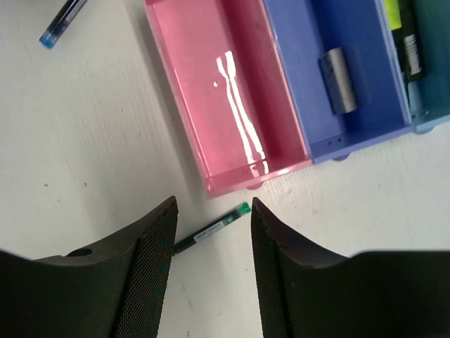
Fingertips to the blue tray @ [302, 84]: how far?
Answer: about 159 mm
lateral offset of the teal tray @ [432, 42] from the gripper fingers?
Answer: 181 mm to the right
Which of the grey eraser @ [336, 78] or the dark-green pen @ [211, 227] is nearest the gripper's fingertips?
Answer: the dark-green pen
how much further does the gripper need to advance to be level with the pink tray @ [211, 105]
Answer: about 121 mm
how far is the pink tray @ [211, 105] off the gripper centerline, left or right?
Answer: 7 mm to the left
